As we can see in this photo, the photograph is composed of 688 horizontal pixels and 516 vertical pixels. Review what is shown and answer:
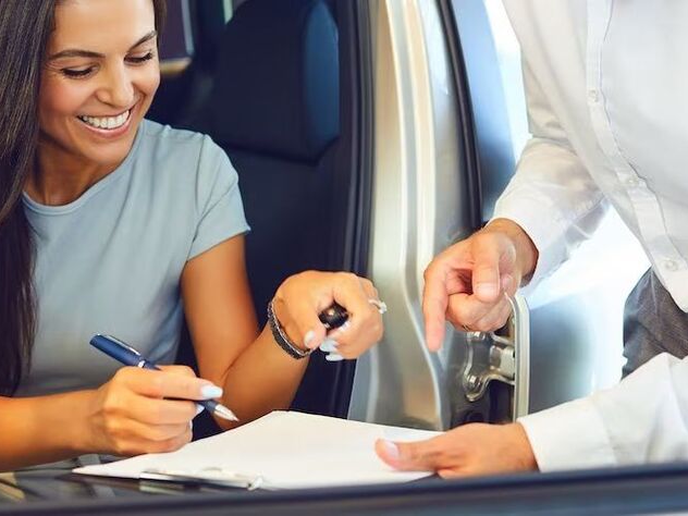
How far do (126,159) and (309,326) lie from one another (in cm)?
36

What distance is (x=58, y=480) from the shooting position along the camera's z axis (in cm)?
127

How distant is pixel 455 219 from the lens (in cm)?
163

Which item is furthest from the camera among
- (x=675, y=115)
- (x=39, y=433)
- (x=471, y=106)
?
(x=471, y=106)

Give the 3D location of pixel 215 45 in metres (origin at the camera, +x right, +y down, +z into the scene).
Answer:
(-0.16, -0.26, 1.80)

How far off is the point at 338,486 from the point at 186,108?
1.05m

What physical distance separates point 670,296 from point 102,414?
1.84 ft

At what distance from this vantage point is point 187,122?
180 cm

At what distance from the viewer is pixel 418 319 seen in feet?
5.22

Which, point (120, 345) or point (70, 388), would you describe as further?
point (70, 388)

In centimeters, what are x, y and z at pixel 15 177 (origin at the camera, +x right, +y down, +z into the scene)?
(-33, -8, 148)

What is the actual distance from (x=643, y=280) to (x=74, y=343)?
0.61 metres

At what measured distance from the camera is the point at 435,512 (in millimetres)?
814

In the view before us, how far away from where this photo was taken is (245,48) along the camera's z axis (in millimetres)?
1697

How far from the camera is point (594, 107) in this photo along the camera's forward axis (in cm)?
124

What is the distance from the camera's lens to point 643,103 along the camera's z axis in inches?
47.1

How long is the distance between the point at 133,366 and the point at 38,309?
316mm

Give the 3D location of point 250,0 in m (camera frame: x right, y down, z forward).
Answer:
(-0.11, -0.30, 1.72)

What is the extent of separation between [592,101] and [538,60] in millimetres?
115

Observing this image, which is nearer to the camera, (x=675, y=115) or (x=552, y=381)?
(x=675, y=115)

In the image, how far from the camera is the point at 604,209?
149cm

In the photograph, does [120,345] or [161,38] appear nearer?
[120,345]

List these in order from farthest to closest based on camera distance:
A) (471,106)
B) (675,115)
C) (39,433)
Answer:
1. (471,106)
2. (39,433)
3. (675,115)
